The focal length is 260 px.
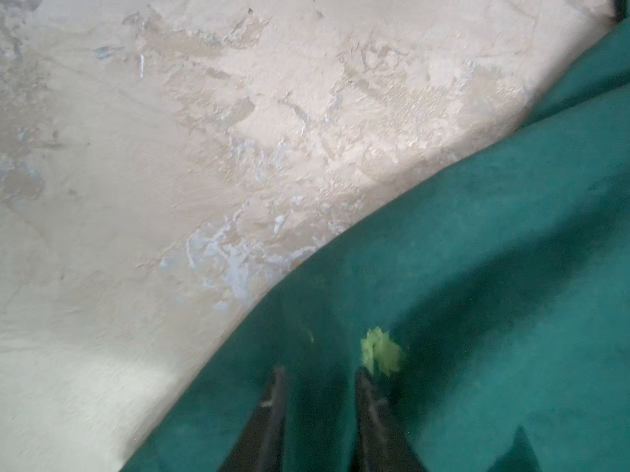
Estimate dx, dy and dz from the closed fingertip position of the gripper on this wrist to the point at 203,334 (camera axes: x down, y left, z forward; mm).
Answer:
(-4, 54, 32)

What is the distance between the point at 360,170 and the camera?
0.14m

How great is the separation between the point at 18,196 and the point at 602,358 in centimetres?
28.6

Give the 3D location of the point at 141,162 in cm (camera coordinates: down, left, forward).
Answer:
(-3.5, 8.6, 13.3)

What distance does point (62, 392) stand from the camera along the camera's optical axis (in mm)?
124

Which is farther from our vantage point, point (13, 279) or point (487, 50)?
point (487, 50)

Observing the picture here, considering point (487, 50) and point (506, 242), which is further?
point (487, 50)

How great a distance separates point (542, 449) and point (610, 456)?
3.2cm

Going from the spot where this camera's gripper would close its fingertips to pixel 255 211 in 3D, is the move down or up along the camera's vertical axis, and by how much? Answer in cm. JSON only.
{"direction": "up", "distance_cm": 6.0}

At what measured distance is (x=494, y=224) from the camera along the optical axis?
0.404ft

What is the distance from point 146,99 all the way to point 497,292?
19.0 centimetres

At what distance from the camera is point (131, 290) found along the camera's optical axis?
0.13m

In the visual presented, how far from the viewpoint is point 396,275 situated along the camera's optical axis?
0.12m

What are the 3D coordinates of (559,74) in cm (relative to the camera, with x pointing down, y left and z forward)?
(-8.8, -14.2, 14.8)

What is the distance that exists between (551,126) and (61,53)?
250 mm

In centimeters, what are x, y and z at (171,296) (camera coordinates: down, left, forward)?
(2.7, 6.9, 12.9)

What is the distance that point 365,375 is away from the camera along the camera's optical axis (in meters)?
0.09

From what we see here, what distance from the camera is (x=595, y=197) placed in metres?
0.12

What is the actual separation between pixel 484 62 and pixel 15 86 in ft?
0.82

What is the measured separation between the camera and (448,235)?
0.400 ft

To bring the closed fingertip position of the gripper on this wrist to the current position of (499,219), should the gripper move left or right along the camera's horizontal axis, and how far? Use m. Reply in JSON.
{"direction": "right", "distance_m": 0.087}

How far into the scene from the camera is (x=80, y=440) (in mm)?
122

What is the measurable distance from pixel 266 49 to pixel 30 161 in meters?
0.13

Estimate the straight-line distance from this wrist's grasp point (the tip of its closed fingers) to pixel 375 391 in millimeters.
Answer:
25
